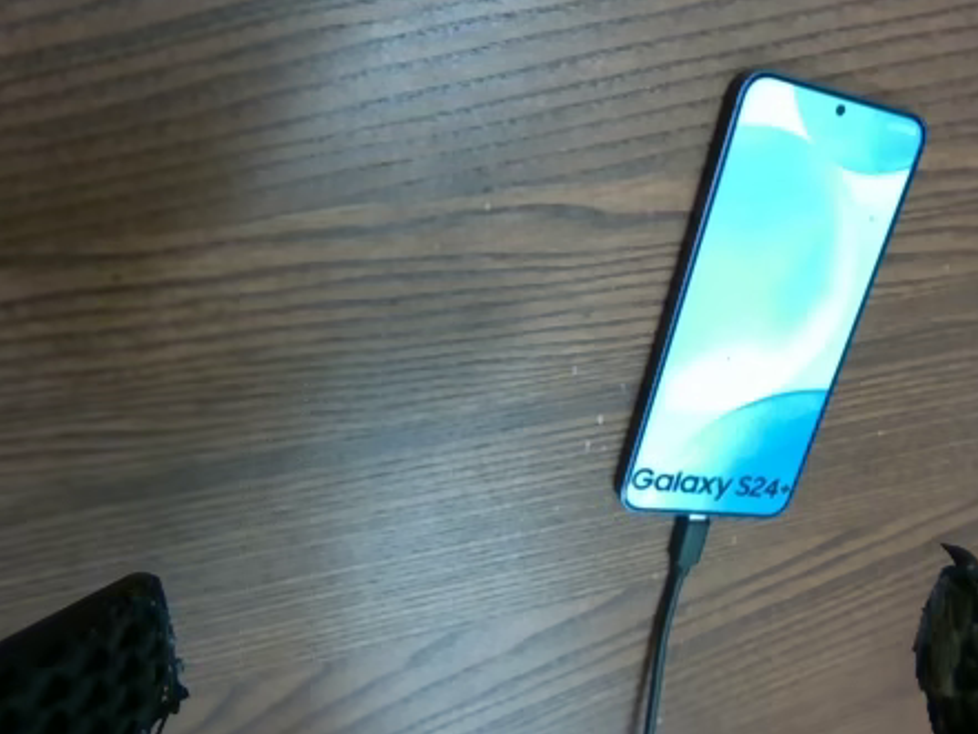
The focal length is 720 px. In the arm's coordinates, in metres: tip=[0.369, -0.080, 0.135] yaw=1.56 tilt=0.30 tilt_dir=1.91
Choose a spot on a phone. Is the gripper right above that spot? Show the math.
Phone: pixel (817, 154)
Spot straight below the gripper: (394, 311)
Error right in the image ≈ 0.140 m
Error up in the image ≈ 0.047 m
Image right, in the arm's axes = (cos(yaw), sin(yaw)) = (cos(1.56), sin(1.56)) = (0.011, 1.000)
Image up, in the arm's axes = (-sin(yaw), cos(yaw)) = (-1.000, 0.011)
Move = error right * image right + error up * image up = 0.140 * (0.011, 1.000) + 0.047 * (-1.000, 0.011) = (-0.045, 0.141) m
Target = tip + move = (0.369, -0.080) + (-0.045, 0.141) = (0.324, 0.061) m
Length of the move = sqrt((-0.045)^2 + 0.141^2) = 0.148 m
Lined up (within 0.02 m)? 0.148 >= 0.02, so no
